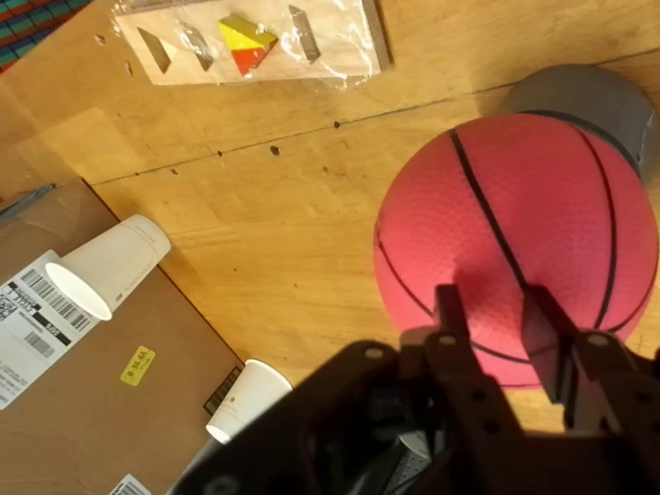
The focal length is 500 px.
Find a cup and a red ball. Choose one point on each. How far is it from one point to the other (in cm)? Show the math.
Cup: pixel (97, 273), depth: about 54.3 cm
Red ball: pixel (519, 181), depth: about 16.6 cm
Difference across the image: about 36.9 cm
Depth difference = 54.3 - 16.6 = 37.7 cm
Total distance = sqrt(difference across the image^2 + depth difference^2) = sqrt(36.9^2 + 37.7^2) = 52.8 cm
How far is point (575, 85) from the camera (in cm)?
24.2
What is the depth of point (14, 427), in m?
0.55
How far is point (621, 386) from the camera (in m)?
0.10
